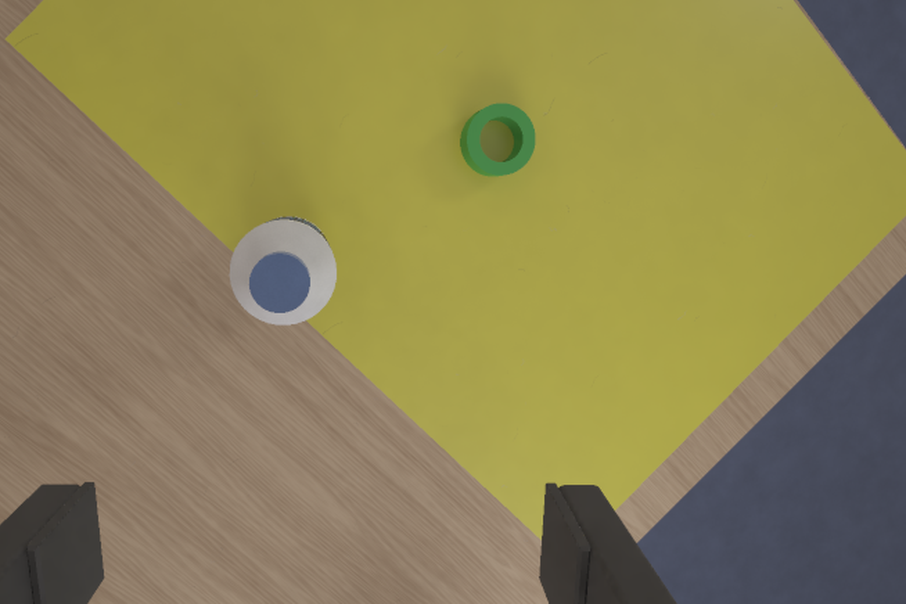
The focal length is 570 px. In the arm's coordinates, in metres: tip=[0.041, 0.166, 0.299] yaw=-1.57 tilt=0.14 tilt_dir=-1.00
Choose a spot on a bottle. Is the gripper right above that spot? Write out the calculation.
Bottle: at (283, 270)
Where the gripper would land: (314, 307)
Gap right in the picture ≈ -0.015 m
Gap up in the picture ≈ 0.025 m
Picture right, in the arm's axes = (cos(yaw), sin(yaw)) = (cos(-1.57), sin(-1.57)) = (0.001, -1.000)
Picture up, in the arm's axes = (-sin(yaw), cos(yaw)) = (1.000, 0.001)
Move = gap right × picture right + gap up × picture up = -0.015 × (0.001, -1.000) + 0.025 × (1.000, 0.001) = (0.025, 0.015) m
Target = tip + move = (0.041, 0.166) + (0.025, 0.015) = (0.066, 0.181) m
Length of the move = √(0.025² + 0.015²) = 0.029 m
Lined up (within 0.02 m)? 0.029 ≥ 0.02, so no
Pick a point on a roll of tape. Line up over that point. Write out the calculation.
Roll of tape: at (518, 132)
Where the gripper would land: (314, 307)
Gap right in the picture ≈ 0.150 m
Gap up in the picture ≈ 0.110 m
Picture right, in the arm's axes = (cos(yaw), sin(yaw)) = (cos(-1.57), sin(-1.57)) = (0.001, -1.000)
Picture up, in the arm's axes = (-sin(yaw), cos(yaw)) = (1.000, 0.001)
Move = gap right × picture right + gap up × picture up = 0.150 × (0.001, -1.000) + 0.110 × (1.000, 0.001) = (0.110, -0.150) m
Target = tip + move = (0.041, 0.166) + (0.110, -0.150) = (0.151, 0.016) m
Length of the move = √(0.110² + (-0.150)²) = 0.186 m
Lined up already (within 0.02 m)? 0.186 ≥ 0.02, so no
